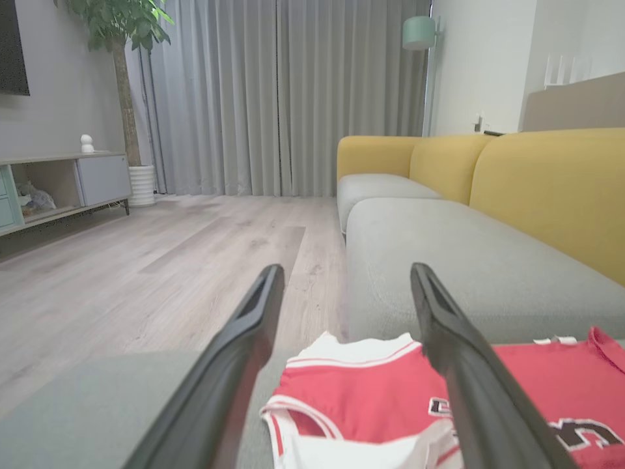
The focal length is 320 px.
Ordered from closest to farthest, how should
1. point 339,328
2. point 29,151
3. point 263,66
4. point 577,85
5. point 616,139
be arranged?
point 616,139
point 339,328
point 577,85
point 29,151
point 263,66

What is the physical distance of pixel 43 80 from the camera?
2298 mm

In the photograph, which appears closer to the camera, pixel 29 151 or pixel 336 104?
pixel 29 151

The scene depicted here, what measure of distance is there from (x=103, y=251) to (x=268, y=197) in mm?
1899

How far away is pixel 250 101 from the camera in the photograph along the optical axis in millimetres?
3463

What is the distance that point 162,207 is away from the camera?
3014 millimetres

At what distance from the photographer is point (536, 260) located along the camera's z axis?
2.182 feet

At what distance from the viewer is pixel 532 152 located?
1.051 m

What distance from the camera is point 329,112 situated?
3.453 m

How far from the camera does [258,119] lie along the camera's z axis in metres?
3.505

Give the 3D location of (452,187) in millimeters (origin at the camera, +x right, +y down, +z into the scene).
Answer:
(764, -259, 1680)

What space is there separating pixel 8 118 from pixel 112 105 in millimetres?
1071

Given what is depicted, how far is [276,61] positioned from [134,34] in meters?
1.274

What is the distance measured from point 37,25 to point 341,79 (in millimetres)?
2430

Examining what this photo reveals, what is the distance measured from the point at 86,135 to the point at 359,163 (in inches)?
82.49

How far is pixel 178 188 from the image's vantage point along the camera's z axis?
12.188 ft

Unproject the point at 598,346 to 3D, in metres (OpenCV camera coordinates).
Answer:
(0.347, 0.136, 0.339)

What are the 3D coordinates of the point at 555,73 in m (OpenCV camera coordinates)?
(1.214, -0.816, 1.480)

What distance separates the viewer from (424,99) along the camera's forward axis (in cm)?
337.7

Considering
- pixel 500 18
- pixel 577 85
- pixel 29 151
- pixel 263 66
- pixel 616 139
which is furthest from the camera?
pixel 263 66

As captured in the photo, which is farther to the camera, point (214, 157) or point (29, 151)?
point (214, 157)

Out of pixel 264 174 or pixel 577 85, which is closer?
pixel 577 85

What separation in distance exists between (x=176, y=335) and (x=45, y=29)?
2.540 meters
